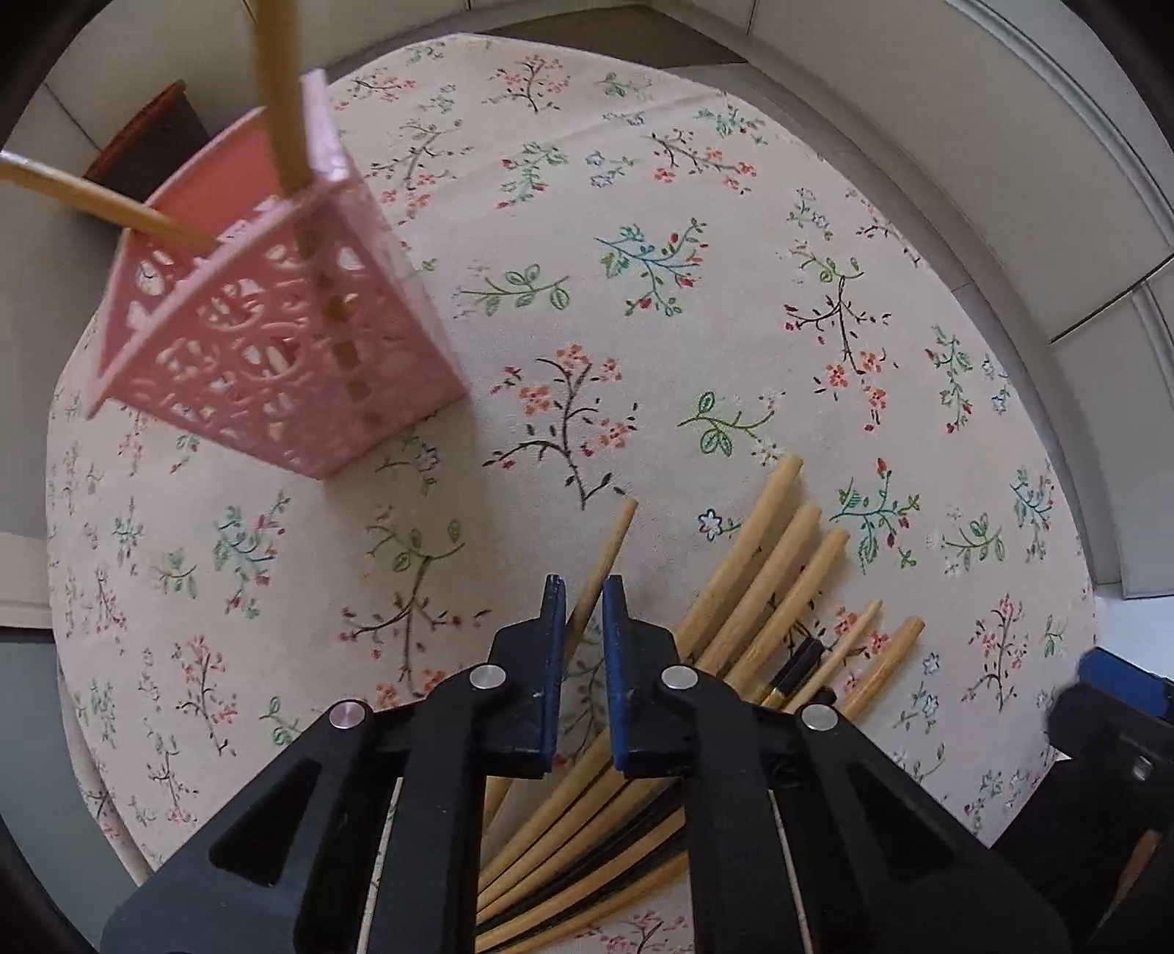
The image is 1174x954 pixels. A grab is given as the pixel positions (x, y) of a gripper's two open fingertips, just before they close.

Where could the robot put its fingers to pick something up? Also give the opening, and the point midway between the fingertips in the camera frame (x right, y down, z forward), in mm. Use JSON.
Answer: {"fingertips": [[704, 517], [829, 616]], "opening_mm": 57, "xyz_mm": [60, 29, 137]}

